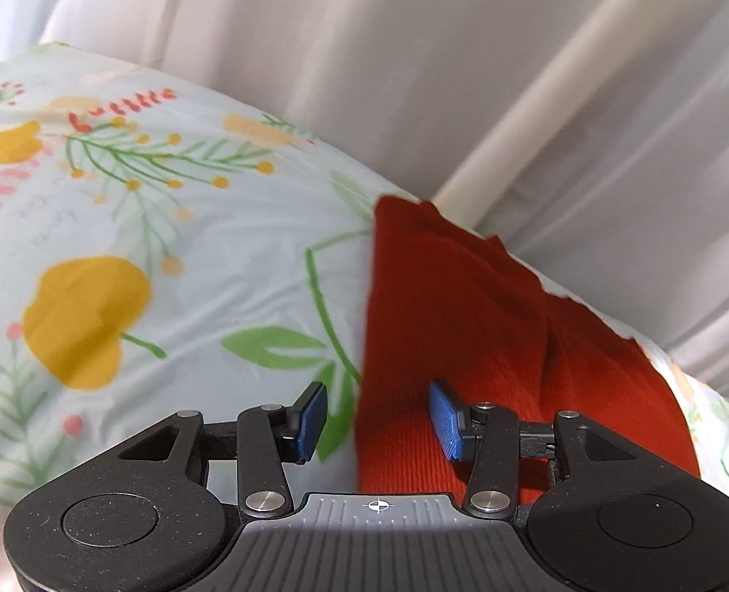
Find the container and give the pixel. no container in this image
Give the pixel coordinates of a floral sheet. <182, 268>
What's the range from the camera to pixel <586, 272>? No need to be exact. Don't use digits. forty-six centimetres
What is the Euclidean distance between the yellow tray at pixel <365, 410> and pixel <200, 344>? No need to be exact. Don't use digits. not visible
